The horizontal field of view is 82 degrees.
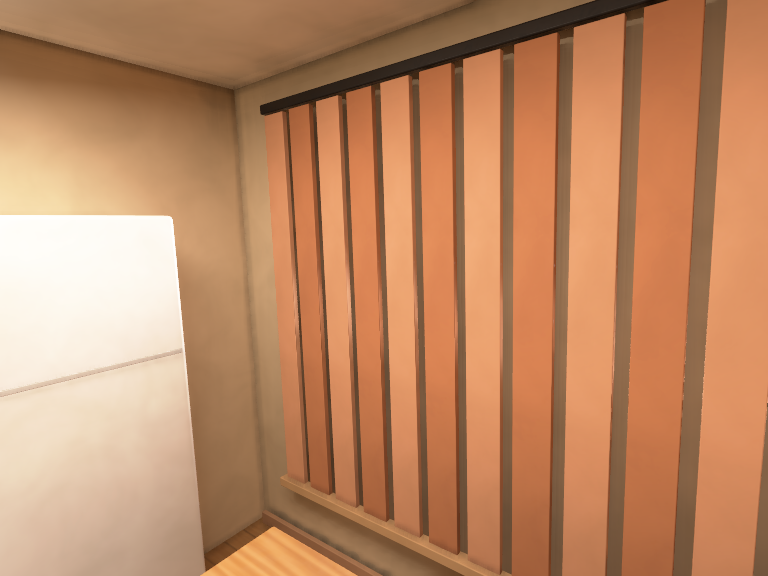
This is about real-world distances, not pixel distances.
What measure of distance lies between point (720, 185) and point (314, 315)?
67.79 inches

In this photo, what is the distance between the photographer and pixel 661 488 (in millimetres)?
1411

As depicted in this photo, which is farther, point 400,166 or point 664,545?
point 400,166

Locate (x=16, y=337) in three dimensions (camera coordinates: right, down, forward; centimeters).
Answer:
(-126.6, 17.0, 153.4)

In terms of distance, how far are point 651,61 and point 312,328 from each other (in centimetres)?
176.4

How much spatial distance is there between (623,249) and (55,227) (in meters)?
1.99

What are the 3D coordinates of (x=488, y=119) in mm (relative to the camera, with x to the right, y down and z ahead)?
(377, -607, 1605)

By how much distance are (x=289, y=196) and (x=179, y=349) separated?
922mm

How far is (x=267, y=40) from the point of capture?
6.432 ft

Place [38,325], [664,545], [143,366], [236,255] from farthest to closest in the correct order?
[236,255], [143,366], [38,325], [664,545]

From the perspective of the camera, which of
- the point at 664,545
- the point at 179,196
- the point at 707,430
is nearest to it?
the point at 707,430

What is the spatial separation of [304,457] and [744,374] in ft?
6.73

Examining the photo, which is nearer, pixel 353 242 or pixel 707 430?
pixel 707 430

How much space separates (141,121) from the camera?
7.272 feet

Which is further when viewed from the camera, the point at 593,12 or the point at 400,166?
the point at 400,166

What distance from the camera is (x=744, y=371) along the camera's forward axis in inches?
49.08

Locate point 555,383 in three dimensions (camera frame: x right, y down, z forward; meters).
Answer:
(0.643, 0.358, 1.671)

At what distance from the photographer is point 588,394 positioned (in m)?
1.51

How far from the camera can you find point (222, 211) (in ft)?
8.52

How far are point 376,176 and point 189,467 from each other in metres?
1.59

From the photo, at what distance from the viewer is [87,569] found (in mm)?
1749

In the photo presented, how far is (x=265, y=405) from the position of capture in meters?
2.81

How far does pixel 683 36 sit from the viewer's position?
1238 millimetres
